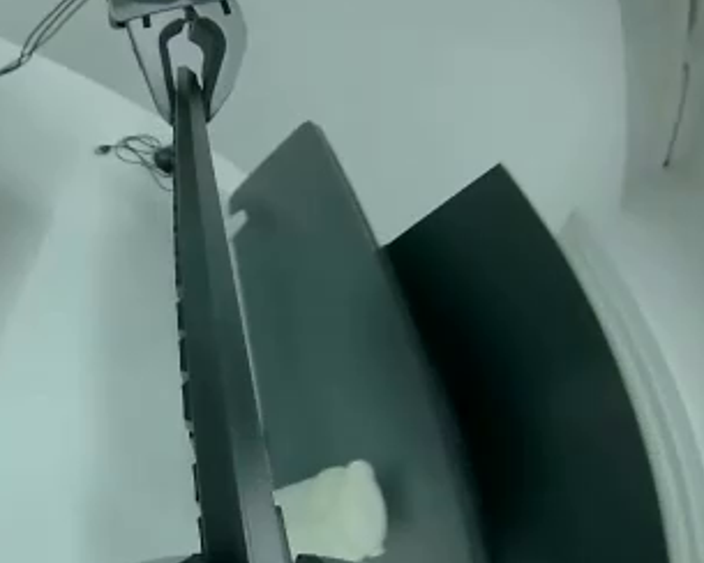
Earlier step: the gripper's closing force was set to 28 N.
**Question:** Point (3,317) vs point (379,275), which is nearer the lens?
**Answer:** point (3,317)

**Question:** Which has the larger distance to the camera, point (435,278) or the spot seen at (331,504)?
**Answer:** point (435,278)

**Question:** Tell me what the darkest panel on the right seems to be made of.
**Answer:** It looks like smooth plastic or painted metal, though the photo doesn't make it certain.

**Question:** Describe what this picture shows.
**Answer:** A green-tinted, wide-angle view shows a long dark bar running from top to bottom, two dark panels beside it, a pale rounded lump near the bottom, and thin cables against light surfaces.

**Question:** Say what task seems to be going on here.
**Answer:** The task isn't clear, but the gripper may be handling or moving in close to the long dark bar.

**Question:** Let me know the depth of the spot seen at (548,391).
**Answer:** ~424mm

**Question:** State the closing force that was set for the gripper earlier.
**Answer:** 28 N

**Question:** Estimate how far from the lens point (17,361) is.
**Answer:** ~233mm

